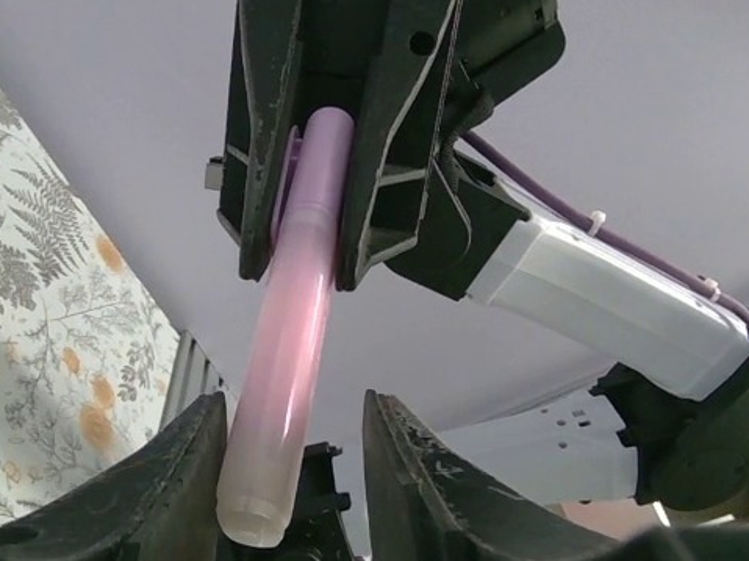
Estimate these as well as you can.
the pale pink translucent plastic highlighter grasp width (centimeters): 1.5
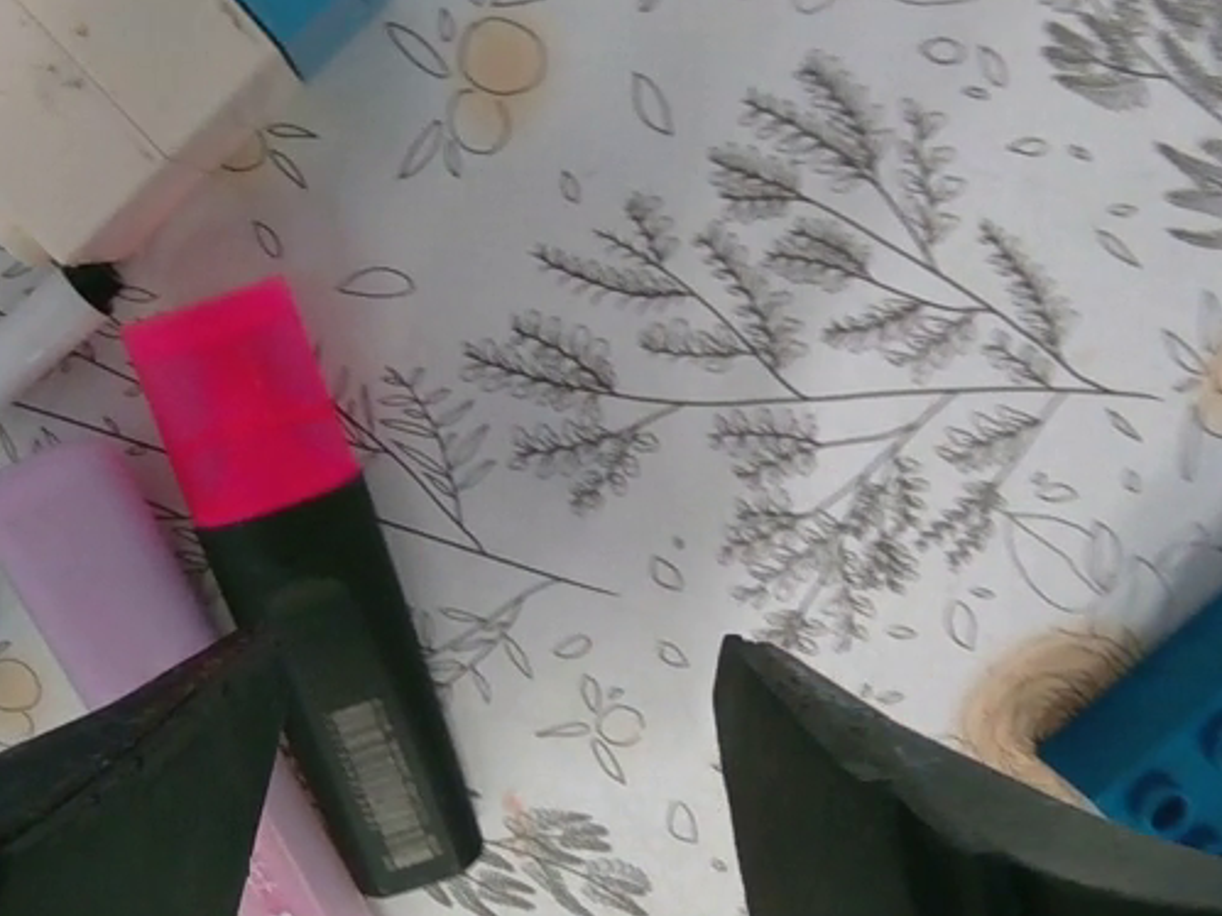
the pink cap @ <224, 356> grasp width (centimeters): 2.5
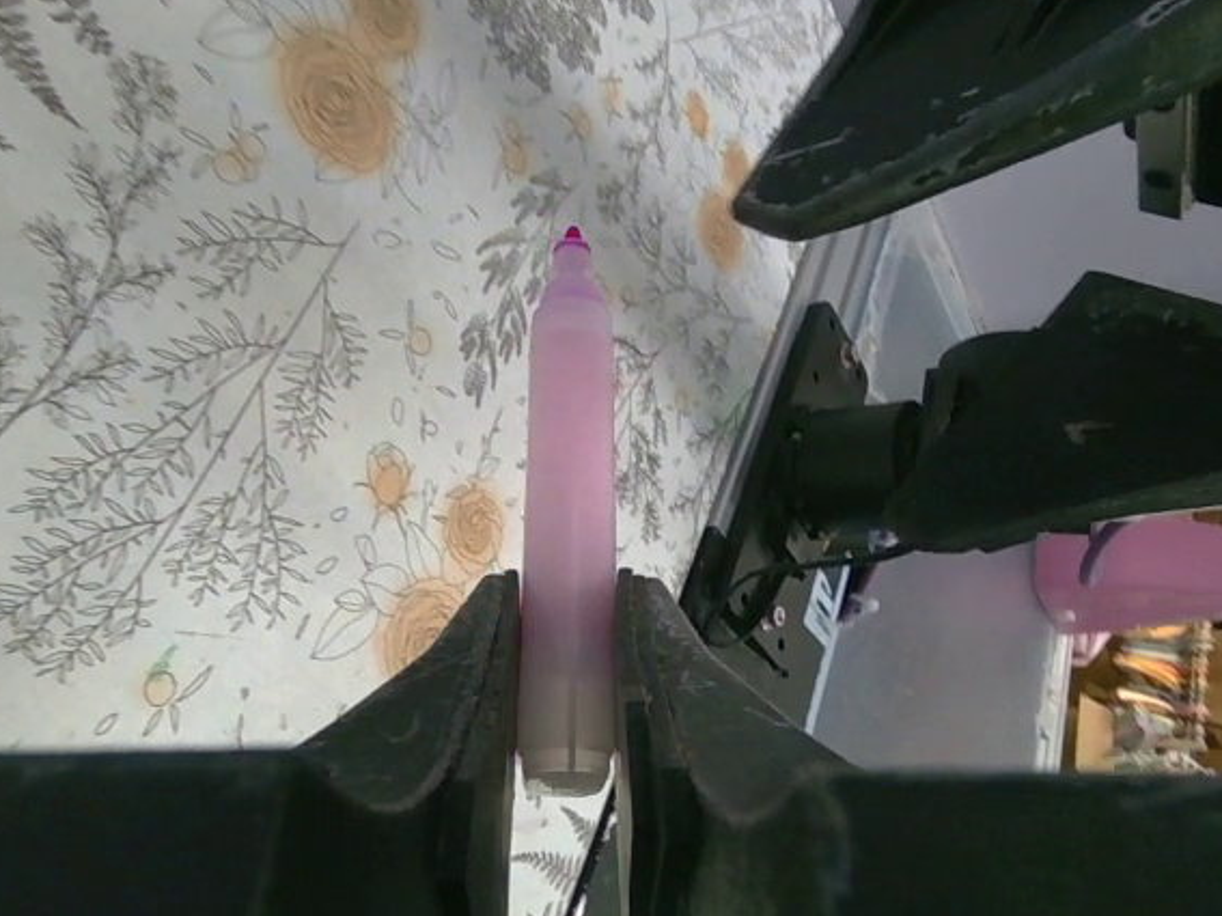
the pink pen grasp width (centimeters): 1.3
